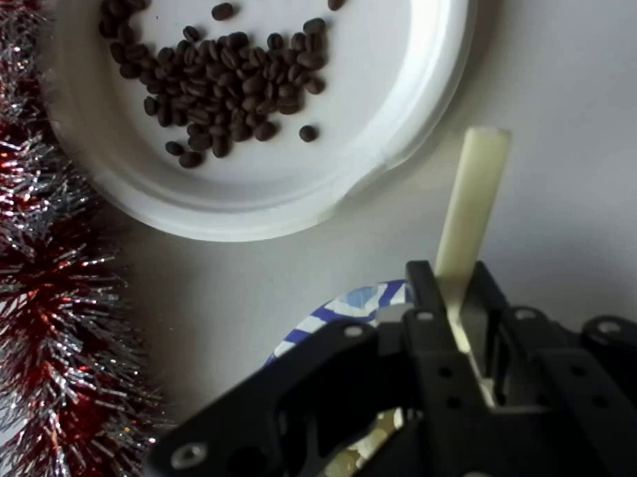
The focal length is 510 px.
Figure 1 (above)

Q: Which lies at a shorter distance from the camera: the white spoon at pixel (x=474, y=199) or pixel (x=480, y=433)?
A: pixel (x=480, y=433)
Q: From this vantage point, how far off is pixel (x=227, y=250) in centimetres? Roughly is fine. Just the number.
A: 26
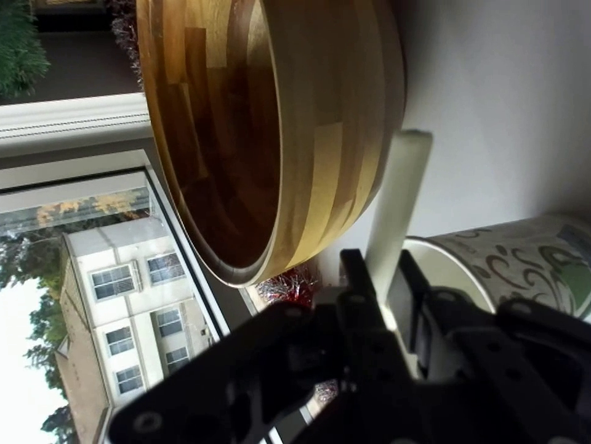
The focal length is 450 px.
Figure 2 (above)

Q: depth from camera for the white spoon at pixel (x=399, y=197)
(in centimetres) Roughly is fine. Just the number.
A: 14
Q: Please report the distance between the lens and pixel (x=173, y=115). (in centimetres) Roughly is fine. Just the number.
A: 48
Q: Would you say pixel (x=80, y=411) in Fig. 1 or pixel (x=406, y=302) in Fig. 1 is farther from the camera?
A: pixel (x=80, y=411) in Fig. 1
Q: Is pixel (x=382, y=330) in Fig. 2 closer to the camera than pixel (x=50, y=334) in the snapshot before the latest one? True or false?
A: true
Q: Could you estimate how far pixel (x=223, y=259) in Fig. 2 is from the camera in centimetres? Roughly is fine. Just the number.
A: 39
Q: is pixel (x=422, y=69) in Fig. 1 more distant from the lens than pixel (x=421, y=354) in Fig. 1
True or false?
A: true
